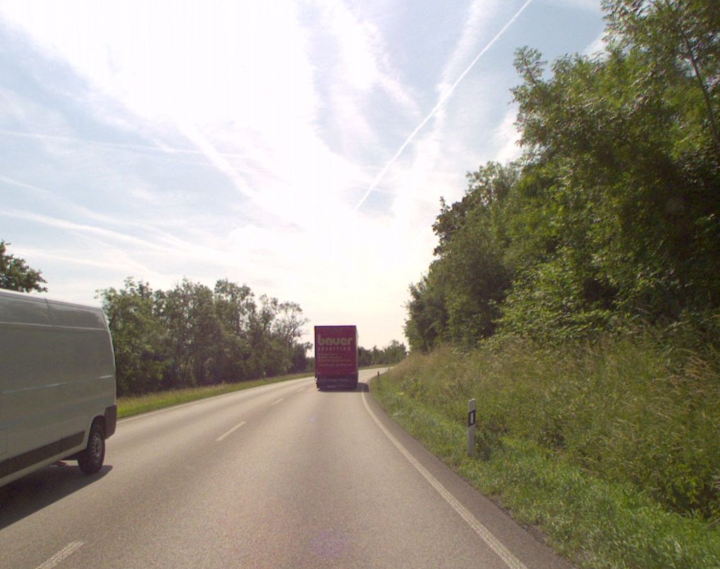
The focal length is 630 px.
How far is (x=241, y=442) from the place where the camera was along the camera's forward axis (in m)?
12.2

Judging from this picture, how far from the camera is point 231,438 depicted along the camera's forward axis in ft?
42.5

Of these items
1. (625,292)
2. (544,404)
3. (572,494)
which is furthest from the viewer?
(625,292)

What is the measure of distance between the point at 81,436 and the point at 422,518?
16.5 feet

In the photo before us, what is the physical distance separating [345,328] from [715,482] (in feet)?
103

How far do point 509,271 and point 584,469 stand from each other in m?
19.5

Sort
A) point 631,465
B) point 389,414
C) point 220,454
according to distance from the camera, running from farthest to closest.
point 389,414
point 220,454
point 631,465

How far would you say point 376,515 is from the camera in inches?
243

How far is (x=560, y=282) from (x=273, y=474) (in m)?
11.4

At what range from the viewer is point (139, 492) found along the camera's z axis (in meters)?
7.27

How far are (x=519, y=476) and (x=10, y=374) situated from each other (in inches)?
250

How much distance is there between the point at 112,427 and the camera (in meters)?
9.40

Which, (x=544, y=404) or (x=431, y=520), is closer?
(x=431, y=520)

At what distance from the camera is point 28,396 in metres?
6.25

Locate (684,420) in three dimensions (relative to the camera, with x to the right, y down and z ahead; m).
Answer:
(3.86, 1.67, 7.88)

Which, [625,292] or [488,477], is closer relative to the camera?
[488,477]

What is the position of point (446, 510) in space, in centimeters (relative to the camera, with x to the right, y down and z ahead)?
(85, 231, 635)

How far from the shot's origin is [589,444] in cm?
935

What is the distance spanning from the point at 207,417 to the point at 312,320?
19307mm

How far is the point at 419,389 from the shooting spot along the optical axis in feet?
88.1

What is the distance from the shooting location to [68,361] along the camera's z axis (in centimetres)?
797

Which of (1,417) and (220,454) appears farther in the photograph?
(220,454)

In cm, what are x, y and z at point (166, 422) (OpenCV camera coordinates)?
(-562, 390, 1716)
